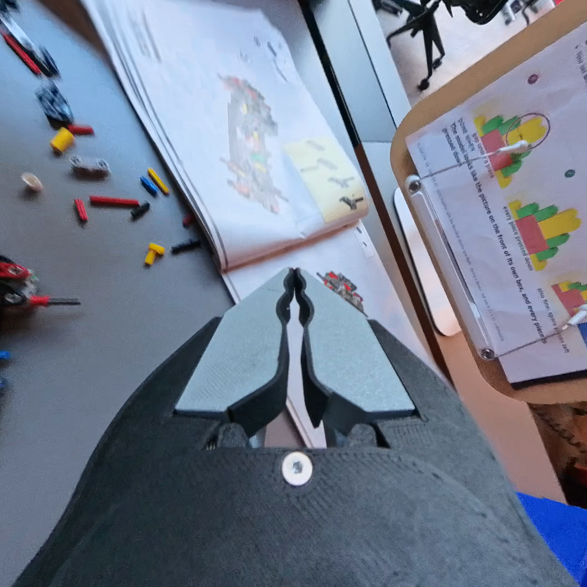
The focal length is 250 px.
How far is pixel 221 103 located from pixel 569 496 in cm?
274.3

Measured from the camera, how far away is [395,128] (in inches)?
15.73

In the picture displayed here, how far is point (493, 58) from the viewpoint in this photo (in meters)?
0.23

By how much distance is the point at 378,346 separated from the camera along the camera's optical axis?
0.274ft

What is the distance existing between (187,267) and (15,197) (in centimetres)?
11.7

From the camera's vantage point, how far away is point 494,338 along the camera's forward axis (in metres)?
0.26

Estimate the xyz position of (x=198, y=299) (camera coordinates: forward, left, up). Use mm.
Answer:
(216, 81, -5)

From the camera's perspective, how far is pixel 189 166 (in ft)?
0.70

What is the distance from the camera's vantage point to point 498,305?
25.8 cm

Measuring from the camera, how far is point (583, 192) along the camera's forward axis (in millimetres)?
217

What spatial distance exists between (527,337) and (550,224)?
11.1cm

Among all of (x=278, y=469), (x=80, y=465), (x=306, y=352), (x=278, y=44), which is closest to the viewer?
(x=278, y=469)

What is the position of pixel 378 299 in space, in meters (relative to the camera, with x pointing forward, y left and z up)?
(0.303, -0.102, -0.007)

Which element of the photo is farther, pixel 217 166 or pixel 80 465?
pixel 217 166

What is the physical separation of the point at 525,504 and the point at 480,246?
30.7cm

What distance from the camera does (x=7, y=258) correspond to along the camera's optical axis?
161 mm

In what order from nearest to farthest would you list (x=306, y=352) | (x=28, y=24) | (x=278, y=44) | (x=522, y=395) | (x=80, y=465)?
(x=306, y=352) < (x=80, y=465) < (x=28, y=24) < (x=522, y=395) < (x=278, y=44)

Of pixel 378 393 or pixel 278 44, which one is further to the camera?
pixel 278 44

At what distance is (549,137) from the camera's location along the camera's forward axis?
0.718 feet

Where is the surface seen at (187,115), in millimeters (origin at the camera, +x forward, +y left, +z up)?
(228, 95, 160)

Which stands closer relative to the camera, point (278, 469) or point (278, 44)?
point (278, 469)

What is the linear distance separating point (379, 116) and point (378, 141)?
0.157 feet

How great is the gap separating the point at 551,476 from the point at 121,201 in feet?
2.28
